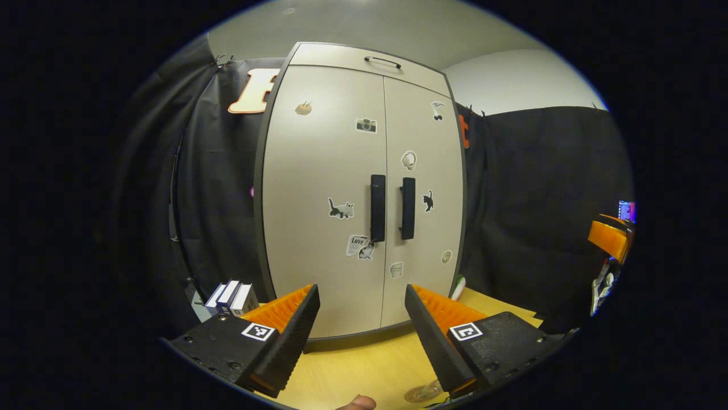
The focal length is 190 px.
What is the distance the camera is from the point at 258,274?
620 mm

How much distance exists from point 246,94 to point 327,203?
69.7cm

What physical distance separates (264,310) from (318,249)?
0.750 feet

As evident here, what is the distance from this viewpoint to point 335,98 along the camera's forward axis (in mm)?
304

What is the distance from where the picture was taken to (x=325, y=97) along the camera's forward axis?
29.7 centimetres

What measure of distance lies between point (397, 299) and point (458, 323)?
35.1 centimetres

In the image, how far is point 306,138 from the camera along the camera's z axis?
297 millimetres

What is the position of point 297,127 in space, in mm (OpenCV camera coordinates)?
(-121, -170, 289)

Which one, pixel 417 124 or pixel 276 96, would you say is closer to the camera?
pixel 276 96

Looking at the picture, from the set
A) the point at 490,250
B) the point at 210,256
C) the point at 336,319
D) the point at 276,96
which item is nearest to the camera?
the point at 276,96

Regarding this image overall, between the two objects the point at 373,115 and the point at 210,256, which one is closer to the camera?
the point at 373,115

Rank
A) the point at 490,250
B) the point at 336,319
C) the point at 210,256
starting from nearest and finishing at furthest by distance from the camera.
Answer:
the point at 336,319
the point at 210,256
the point at 490,250

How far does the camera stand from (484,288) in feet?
3.062

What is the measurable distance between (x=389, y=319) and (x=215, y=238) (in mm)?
700

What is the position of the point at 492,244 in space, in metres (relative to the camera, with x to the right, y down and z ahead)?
(0.864, 0.267, 0.973)

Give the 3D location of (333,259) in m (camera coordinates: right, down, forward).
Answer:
(-0.055, 0.109, 0.327)

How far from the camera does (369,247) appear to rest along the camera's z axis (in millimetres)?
344

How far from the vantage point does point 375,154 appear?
336 millimetres

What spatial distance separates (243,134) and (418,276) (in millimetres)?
796

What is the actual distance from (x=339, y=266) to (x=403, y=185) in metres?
0.214

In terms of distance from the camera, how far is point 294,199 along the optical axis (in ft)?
0.983

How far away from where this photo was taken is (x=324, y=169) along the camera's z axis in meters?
0.311
